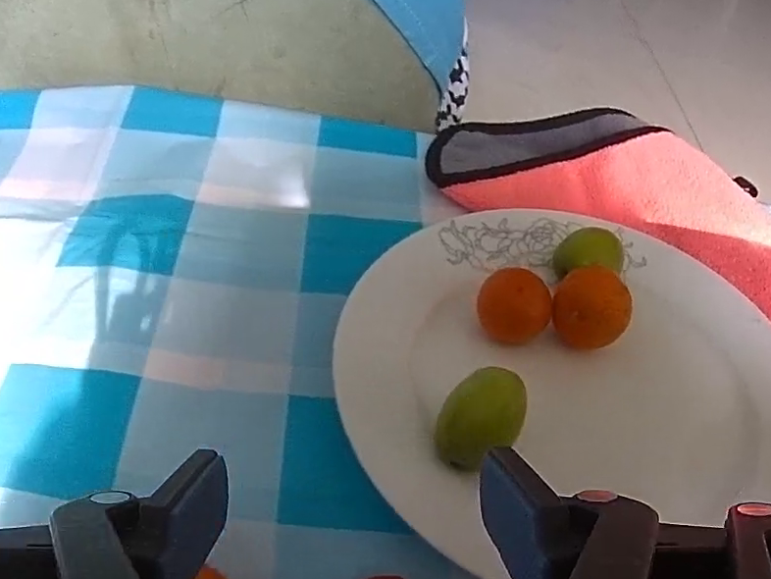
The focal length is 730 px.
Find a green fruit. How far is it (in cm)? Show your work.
Pixel: (484, 414)
Opposite edges: (457, 467), (506, 369)
Span in pixels = sqrt((506 - 457)^2 + (467 - 369)^2) = 110 px
True span ≈ 3.8 cm
Distance = focal length * true span / span in pixels = 730 * 3.8 / 110 = 25.2 cm
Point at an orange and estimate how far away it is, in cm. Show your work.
Pixel: (511, 303)
Opposite edges: (477, 305), (552, 305)
Span in pixels = 552 - 477 = 75 px
True span ≈ 3.1 cm
Distance = focal length * true span / span in pixels = 730 * 3.1 / 75 = 30.2 cm
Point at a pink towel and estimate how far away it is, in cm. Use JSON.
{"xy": [603, 166], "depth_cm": 37.0}
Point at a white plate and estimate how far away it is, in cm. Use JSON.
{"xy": [691, 418], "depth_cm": 27.2}
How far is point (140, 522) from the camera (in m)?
0.101
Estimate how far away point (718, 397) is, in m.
0.280
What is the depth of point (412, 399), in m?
0.264
